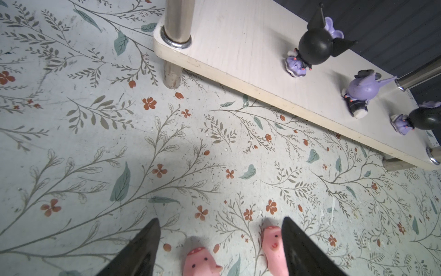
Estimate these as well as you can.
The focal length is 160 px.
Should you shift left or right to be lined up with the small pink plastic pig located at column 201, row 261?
It's left for the small pink plastic pig located at column 201, row 261.

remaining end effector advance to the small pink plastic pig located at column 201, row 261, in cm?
Around 1.5 centimetres to go.

